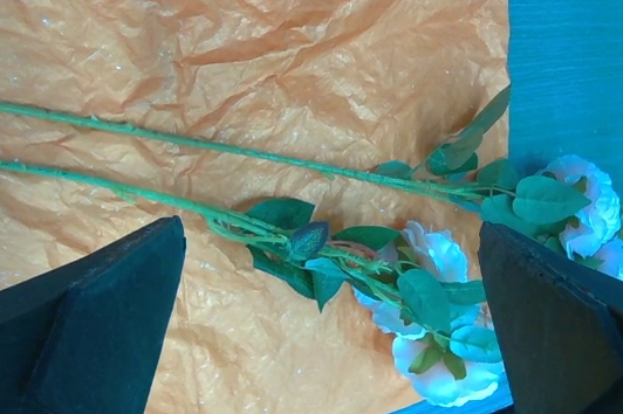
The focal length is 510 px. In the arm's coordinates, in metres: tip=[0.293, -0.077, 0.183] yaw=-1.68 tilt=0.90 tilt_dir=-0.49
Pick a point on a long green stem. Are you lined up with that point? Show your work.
Long green stem: at (430, 188)
Where the gripper would land if it went straight down: (213, 182)
Gap right in the picture: about 0.148 m
Gap up in the picture: about -0.009 m
Picture right, in the arm's axes = (cos(yaw), sin(yaw)) = (cos(-1.68), sin(-1.68)) = (-0.109, -0.994)
Picture up, in the arm's axes = (-sin(yaw), cos(yaw)) = (0.994, -0.109)
Move = gap right * picture right + gap up * picture up = 0.148 * (-0.109, -0.994) + (-0.009) * (0.994, -0.109) = (-0.025, -0.146) m
New position = tip + move = (0.293, -0.077) + (-0.025, -0.146) = (0.268, -0.223) m
Length of the move = sqrt((-0.025)^2 + (-0.146)^2) = 0.148 m
Lined up (within 0.02 m)? 0.148 >= 0.02, so no
